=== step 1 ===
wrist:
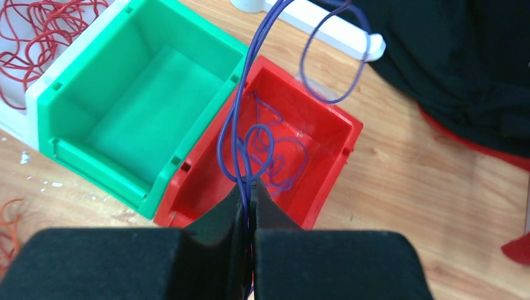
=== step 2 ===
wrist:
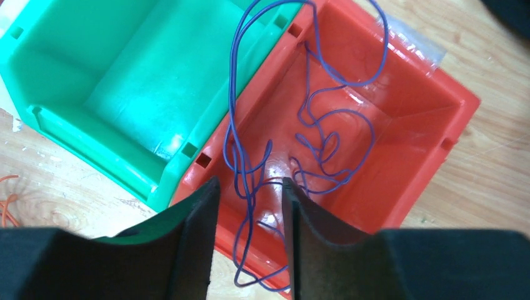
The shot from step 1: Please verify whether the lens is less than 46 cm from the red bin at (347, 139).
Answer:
Yes.
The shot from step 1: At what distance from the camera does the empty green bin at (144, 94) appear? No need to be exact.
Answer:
Approx. 30 cm.
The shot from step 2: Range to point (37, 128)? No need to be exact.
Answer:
Approx. 19 cm.
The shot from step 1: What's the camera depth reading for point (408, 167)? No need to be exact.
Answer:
Approx. 34 cm.
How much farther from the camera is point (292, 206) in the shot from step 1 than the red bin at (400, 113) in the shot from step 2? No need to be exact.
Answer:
6 cm.
